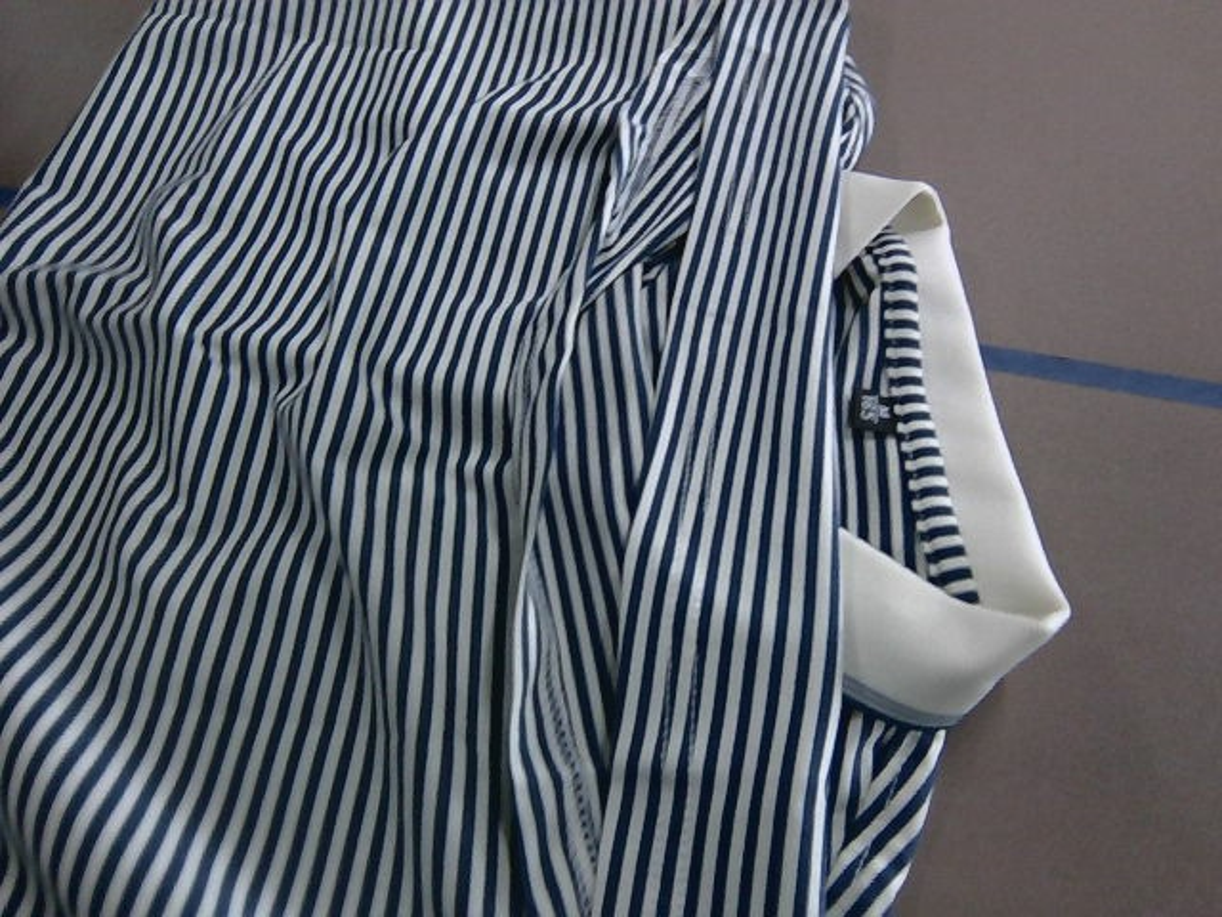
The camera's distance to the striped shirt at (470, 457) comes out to 0.26 meters.
